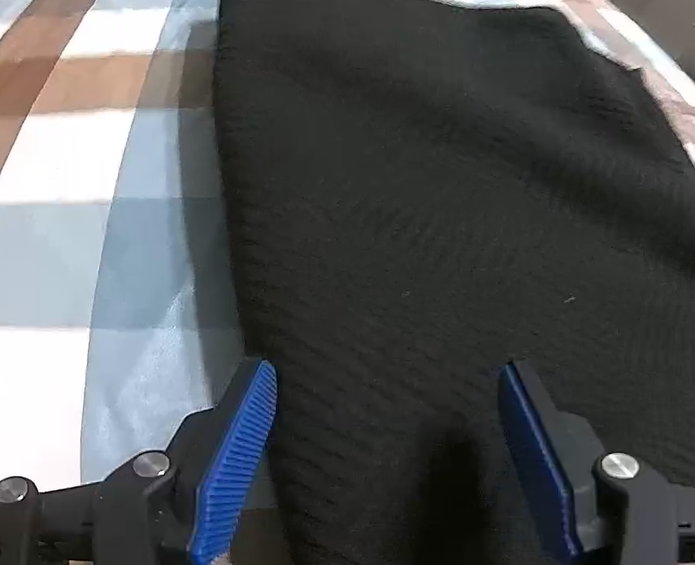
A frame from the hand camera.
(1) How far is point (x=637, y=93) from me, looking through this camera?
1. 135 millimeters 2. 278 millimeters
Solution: 2
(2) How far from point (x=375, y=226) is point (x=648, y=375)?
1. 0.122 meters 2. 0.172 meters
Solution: 1
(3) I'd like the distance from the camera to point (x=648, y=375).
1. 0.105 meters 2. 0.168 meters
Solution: 2
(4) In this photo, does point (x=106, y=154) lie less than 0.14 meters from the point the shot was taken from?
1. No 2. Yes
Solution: 1
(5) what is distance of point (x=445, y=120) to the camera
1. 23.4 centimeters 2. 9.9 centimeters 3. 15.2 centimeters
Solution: 1
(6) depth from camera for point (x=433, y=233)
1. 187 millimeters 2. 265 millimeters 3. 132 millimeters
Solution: 1
